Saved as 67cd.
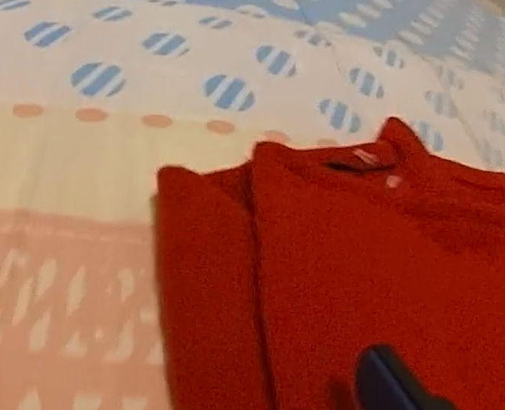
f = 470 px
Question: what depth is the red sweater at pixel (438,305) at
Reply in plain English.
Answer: The range from the camera to the red sweater at pixel (438,305) is 18.0 centimeters.

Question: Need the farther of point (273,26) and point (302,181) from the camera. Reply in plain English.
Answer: Between point (273,26) and point (302,181), the more distant from the lens is point (273,26).

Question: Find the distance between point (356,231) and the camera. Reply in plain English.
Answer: Seen from the camera, point (356,231) lies at a depth of 19.3 centimeters.

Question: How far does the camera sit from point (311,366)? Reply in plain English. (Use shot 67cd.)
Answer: Looking through the camera, point (311,366) is about 13.9 centimeters away.

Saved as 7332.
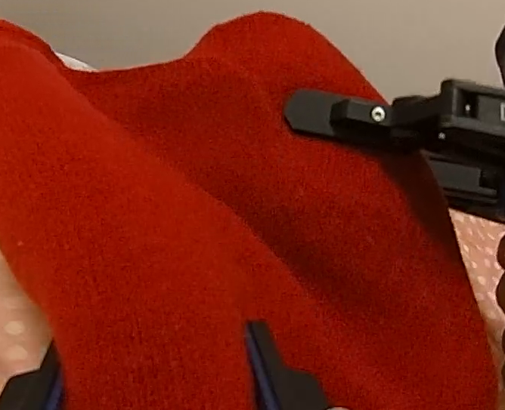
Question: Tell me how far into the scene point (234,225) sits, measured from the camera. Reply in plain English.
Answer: The distance from the camera to point (234,225) comes out to 15.1 centimeters.

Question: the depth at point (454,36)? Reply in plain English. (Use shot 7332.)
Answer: The camera is separated from point (454,36) by 112.5 centimeters.

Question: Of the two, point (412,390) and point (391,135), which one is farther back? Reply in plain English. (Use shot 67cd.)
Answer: Between point (412,390) and point (391,135), the one lying at greater depth is point (391,135).

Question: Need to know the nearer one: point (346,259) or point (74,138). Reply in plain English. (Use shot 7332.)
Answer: Between point (74,138) and point (346,259), the nearer to the camera turns out to be point (74,138).

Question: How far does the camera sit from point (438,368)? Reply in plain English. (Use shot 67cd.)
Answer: The distance from the camera to point (438,368) comes out to 15.7 centimeters.

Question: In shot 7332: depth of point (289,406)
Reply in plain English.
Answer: Seen from the camera, point (289,406) lies at a depth of 8.3 centimeters.

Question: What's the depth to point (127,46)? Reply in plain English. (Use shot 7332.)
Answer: Looking through the camera, point (127,46) is about 150.4 centimeters away.

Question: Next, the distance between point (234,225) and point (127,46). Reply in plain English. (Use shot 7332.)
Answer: The straight-line distance between point (234,225) and point (127,46) is 152.1 centimeters.

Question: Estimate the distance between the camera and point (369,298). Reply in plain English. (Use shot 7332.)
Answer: From the lens, point (369,298) is about 15.1 centimeters away.

